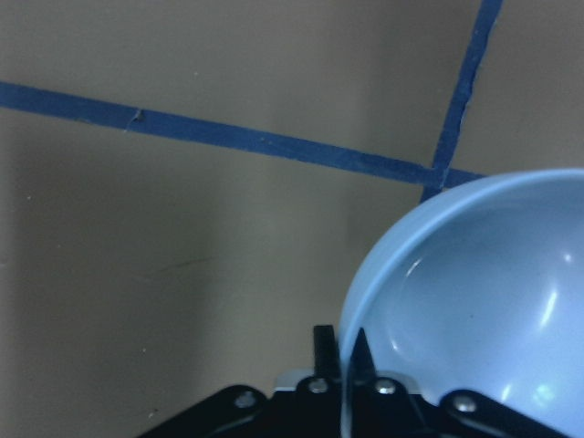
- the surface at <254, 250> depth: 21 cm.
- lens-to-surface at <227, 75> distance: 18 cm.
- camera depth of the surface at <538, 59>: 20 cm.
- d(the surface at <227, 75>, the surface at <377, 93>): 7 cm.
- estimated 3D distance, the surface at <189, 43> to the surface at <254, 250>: 10 cm.
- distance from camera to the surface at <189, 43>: 18 cm.
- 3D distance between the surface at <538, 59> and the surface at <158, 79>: 18 cm.
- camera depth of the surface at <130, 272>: 20 cm.
